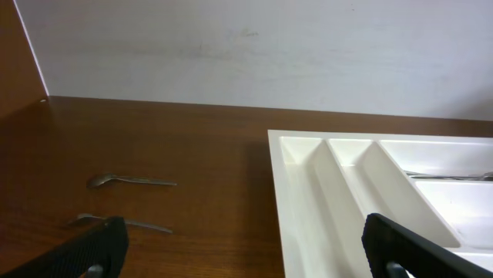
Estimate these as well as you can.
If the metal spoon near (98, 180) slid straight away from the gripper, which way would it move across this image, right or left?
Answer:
left
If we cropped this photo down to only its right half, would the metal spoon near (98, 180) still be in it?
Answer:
no
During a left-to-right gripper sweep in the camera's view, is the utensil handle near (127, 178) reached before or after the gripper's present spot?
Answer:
before
